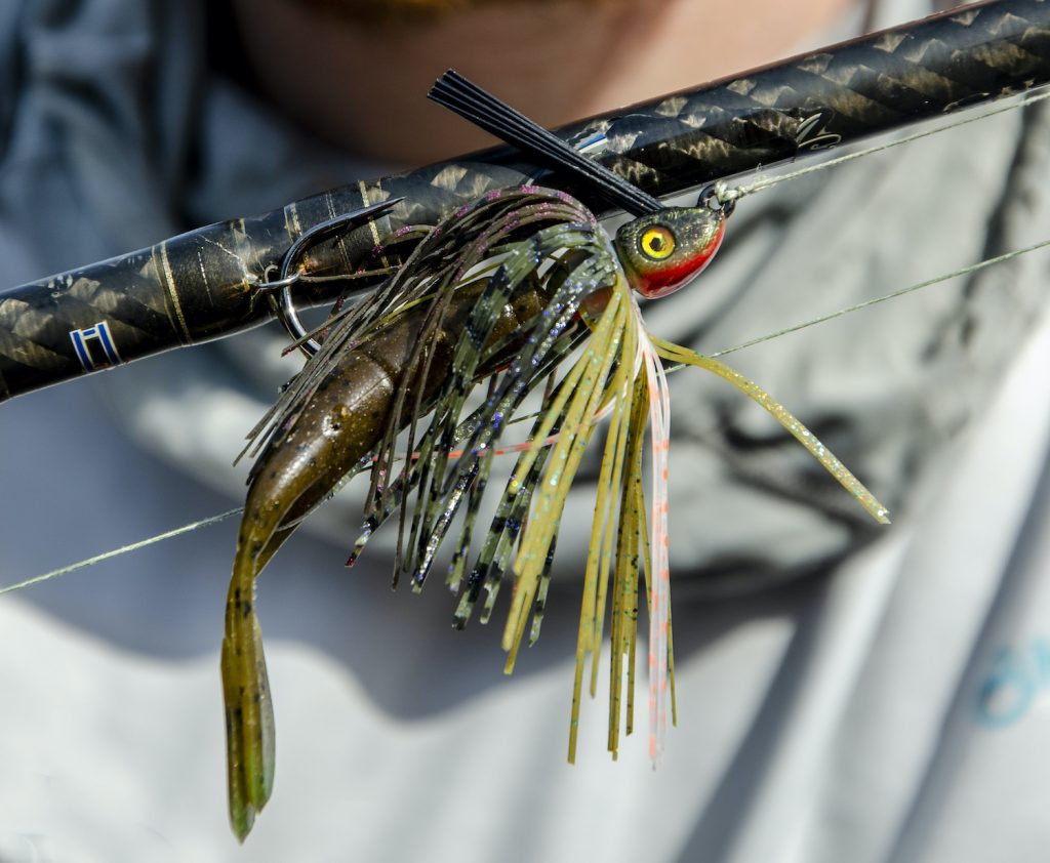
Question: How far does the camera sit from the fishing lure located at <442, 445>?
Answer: 0.231 m

